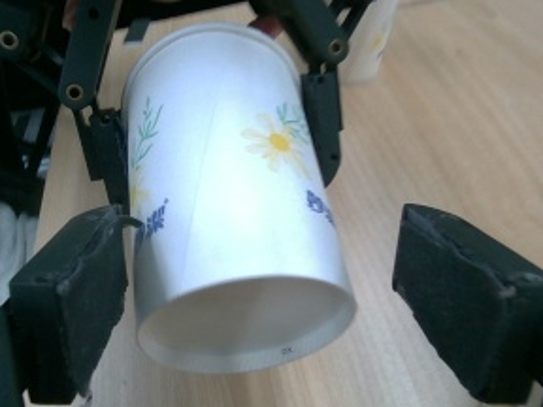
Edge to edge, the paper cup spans 50 mm.
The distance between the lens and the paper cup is 91 mm.
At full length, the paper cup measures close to 104 mm.
